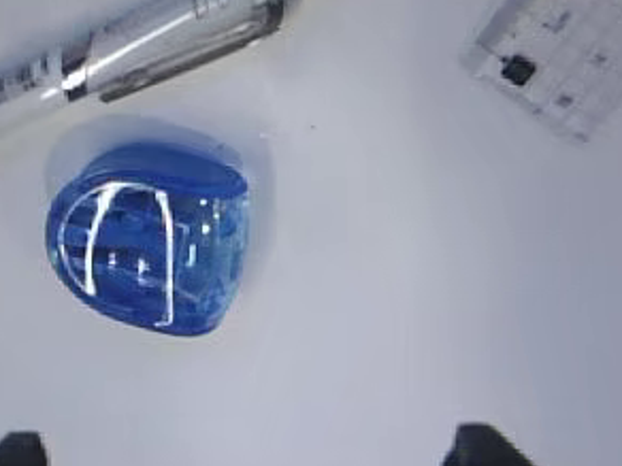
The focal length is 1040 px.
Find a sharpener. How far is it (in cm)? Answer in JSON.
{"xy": [152, 239], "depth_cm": 21.1}
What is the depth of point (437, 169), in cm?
21.3
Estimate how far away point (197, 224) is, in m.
0.21
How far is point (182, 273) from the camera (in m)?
0.21
